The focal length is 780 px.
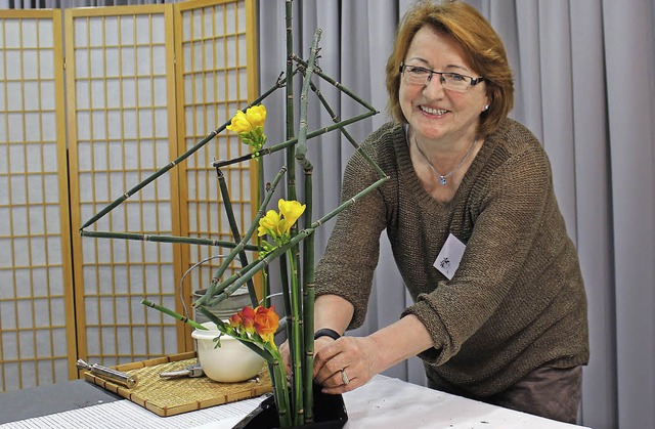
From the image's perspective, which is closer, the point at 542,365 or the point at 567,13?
the point at 542,365

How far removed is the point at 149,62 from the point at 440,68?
248 centimetres

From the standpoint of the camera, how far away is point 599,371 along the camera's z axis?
2352 mm

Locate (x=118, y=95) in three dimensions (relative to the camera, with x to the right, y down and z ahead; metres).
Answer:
(-1.02, -0.58, 3.80)

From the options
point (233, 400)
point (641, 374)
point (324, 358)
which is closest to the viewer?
point (324, 358)

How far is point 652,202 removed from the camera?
219 cm

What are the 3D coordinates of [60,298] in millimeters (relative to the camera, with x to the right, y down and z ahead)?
(-1328, 418, 3871)

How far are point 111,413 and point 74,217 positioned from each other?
246 cm

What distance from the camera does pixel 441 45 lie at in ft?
5.01

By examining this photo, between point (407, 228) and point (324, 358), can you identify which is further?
point (407, 228)

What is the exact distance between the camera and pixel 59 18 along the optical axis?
3715 millimetres

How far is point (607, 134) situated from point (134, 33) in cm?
233

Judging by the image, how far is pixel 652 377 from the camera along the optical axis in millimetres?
2221

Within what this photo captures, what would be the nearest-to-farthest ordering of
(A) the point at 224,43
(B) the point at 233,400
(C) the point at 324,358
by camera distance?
(C) the point at 324,358, (B) the point at 233,400, (A) the point at 224,43

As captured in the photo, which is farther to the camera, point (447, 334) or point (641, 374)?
point (641, 374)

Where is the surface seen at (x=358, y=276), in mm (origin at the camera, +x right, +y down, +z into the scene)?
(64, 127, 1587)

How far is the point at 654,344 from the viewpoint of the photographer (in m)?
2.22

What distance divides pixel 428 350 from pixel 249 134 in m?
0.58

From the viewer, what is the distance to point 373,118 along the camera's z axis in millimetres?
3098

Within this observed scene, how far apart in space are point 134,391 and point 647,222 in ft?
4.83

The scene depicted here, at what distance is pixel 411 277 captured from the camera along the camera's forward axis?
1684mm

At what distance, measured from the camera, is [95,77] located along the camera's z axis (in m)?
3.78

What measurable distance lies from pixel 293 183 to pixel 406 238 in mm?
565
